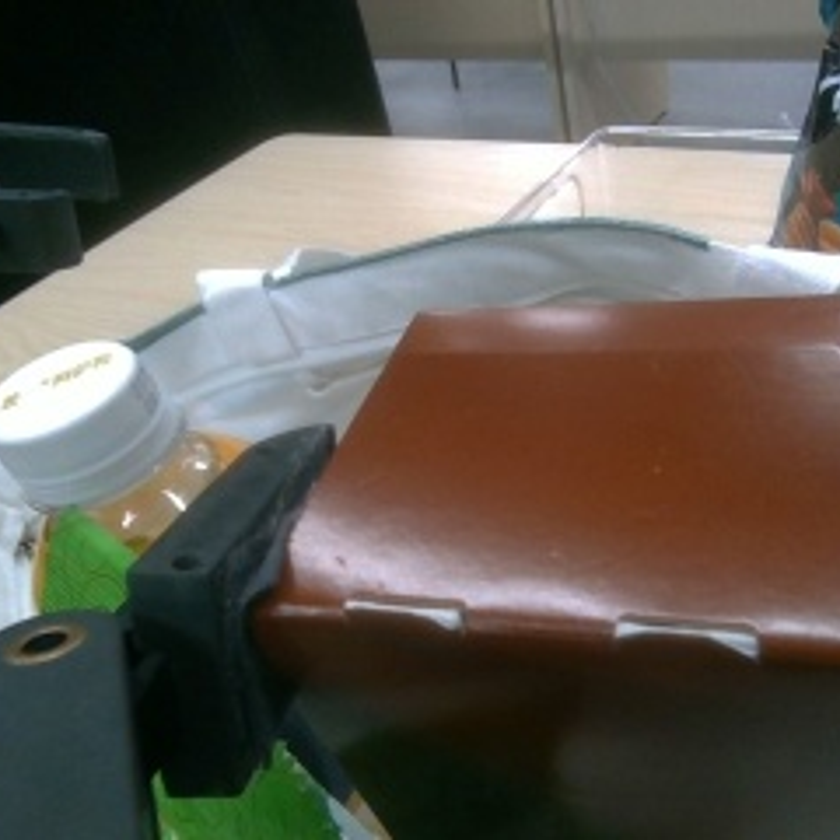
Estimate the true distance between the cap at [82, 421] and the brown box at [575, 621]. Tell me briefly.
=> 0.109 m or so.
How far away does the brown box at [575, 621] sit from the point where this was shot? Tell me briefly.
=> The depth is 0.065 m.
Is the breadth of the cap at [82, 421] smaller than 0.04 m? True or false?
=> True
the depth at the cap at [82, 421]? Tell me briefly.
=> The cap at [82, 421] sits about 0.134 m away.
